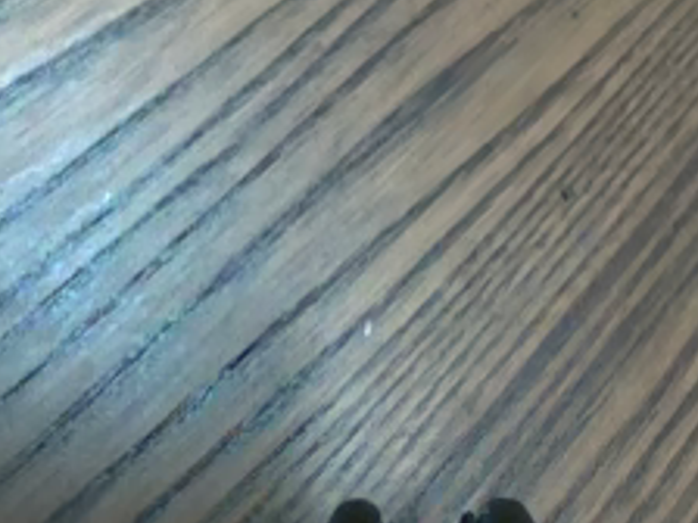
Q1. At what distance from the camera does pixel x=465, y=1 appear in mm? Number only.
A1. 138

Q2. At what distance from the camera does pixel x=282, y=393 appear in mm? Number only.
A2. 120

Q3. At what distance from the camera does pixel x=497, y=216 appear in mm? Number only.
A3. 132

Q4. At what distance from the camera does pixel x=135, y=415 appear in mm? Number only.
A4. 115

